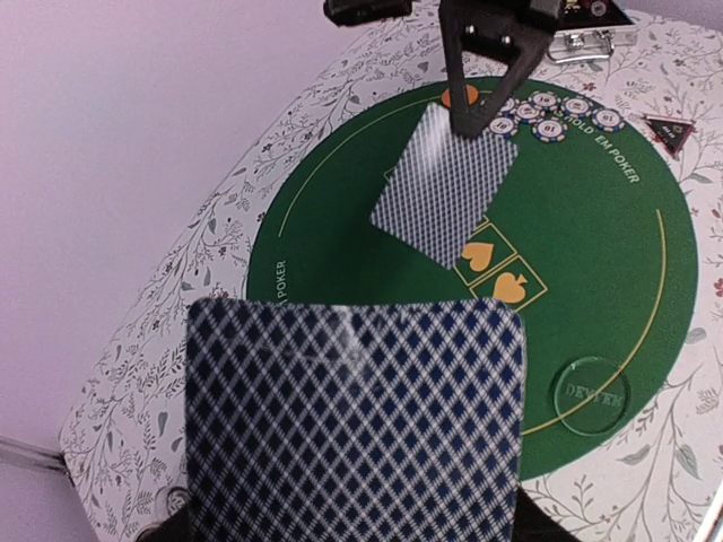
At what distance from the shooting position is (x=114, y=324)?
0.512 meters

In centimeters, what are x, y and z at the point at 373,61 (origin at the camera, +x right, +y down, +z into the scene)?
(2.5, -34.4, 58.5)

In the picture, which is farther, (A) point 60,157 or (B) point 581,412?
(A) point 60,157

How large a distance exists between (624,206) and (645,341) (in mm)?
132

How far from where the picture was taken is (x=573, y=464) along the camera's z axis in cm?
22.7

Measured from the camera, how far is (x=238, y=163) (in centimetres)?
58.4

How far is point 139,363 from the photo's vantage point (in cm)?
45.9

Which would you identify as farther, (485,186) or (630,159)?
(630,159)

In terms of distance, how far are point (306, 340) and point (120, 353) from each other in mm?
561

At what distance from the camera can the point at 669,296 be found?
0.811 feet

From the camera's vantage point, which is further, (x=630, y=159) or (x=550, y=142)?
(x=550, y=142)

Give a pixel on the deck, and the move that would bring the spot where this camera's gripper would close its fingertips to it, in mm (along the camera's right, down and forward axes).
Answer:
(356, 418), offset (-1, -29, -38)

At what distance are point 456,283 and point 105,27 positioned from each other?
514 millimetres

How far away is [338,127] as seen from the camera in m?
0.520

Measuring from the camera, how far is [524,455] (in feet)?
0.801

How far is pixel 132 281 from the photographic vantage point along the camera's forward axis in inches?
20.35

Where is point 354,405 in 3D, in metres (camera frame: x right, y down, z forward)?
(-0.001, 0.021, 0.056)

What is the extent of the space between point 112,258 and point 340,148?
36.2cm
